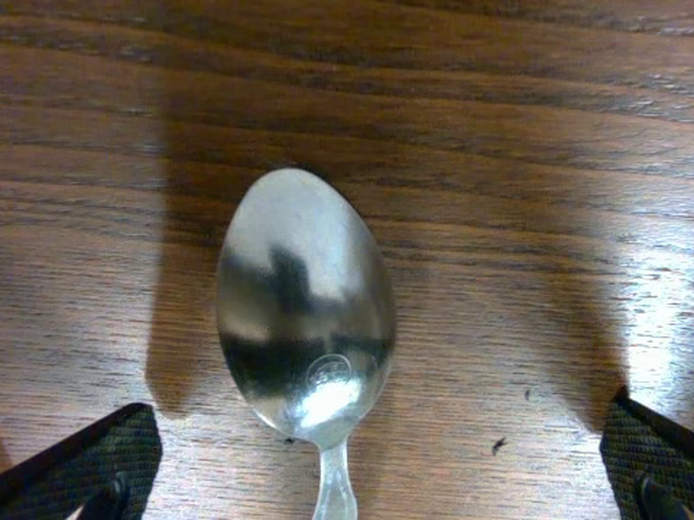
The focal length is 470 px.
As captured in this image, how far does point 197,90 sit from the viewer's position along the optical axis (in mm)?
67

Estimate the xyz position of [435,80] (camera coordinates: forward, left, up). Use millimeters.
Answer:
(63, -12, 24)

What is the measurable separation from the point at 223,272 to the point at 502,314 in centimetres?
4.8

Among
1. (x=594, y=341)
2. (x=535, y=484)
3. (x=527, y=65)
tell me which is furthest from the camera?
(x=535, y=484)

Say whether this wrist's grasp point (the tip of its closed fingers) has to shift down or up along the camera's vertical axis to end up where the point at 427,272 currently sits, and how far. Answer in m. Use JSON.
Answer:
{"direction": "up", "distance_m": 0.032}

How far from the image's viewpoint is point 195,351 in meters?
0.094

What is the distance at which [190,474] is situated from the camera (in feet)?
0.378

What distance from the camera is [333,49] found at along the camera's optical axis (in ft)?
0.204

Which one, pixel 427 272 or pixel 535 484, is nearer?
pixel 427 272

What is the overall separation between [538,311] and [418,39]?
0.050 m

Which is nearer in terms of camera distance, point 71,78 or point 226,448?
point 71,78

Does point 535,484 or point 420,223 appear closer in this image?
point 420,223

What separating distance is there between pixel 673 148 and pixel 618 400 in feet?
0.165

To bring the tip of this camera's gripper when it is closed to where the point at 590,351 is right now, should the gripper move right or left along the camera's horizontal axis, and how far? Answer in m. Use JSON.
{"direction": "right", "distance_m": 0.039}

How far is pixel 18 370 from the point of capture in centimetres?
10.1

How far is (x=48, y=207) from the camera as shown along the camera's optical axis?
0.080m

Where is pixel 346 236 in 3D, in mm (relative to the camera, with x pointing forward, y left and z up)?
(72, 0, 4)

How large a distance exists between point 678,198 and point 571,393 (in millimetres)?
43

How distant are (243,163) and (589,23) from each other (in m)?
0.051

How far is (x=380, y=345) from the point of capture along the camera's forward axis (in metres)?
0.079

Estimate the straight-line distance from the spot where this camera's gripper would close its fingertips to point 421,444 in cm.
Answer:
1.4

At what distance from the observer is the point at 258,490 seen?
11.7 cm

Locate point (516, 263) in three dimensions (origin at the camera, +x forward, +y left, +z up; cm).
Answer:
(7.6, -2.8, -0.1)

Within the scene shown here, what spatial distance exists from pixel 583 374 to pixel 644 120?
0.049m

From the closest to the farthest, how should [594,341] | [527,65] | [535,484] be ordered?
[527,65]
[594,341]
[535,484]

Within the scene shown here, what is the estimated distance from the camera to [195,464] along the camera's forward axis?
11.3 cm

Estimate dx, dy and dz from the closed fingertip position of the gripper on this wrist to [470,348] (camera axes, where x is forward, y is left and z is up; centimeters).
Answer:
(-0.8, -1.6, 1.7)
